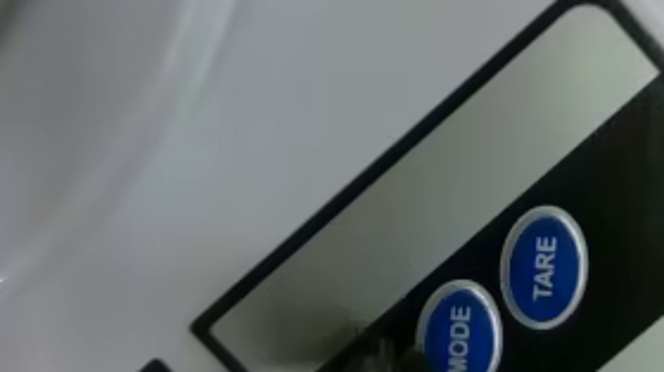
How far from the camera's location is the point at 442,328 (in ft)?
0.325

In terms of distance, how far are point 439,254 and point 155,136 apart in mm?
38

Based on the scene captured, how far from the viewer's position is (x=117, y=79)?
0.290 feet

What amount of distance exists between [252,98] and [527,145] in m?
0.035

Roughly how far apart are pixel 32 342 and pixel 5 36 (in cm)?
4.1

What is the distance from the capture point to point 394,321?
100mm

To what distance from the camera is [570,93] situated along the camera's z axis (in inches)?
3.65

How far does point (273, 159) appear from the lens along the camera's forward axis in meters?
0.099

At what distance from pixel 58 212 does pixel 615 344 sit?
7.0 centimetres

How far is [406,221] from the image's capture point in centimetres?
9.8

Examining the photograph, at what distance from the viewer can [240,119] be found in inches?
3.88

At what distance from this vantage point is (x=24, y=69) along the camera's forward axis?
0.089m

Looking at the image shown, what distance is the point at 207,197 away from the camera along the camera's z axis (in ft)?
0.329

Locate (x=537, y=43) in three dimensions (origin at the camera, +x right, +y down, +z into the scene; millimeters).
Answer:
(25, -18, 92)

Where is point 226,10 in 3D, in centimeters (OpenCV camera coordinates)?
(-1.3, -2.2, 9.5)

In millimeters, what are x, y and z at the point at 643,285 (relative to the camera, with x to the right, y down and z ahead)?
(39, 13, 95)
